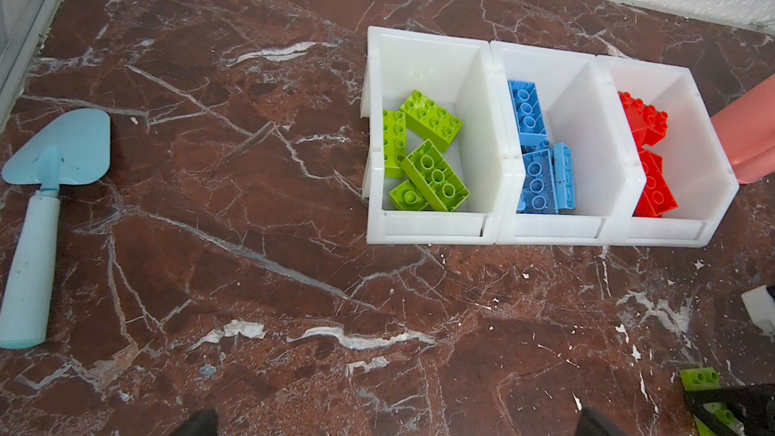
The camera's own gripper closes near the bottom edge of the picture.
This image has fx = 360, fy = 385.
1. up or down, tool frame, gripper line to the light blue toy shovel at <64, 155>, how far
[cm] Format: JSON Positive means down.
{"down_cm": -0.3}
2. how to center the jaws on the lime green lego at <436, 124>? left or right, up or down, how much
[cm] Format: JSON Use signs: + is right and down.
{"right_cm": 4.7, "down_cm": -0.4}
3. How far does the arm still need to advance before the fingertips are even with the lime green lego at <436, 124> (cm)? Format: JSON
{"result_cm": 32.2}
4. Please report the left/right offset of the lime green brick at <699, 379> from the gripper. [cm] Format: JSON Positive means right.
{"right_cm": 30.2}
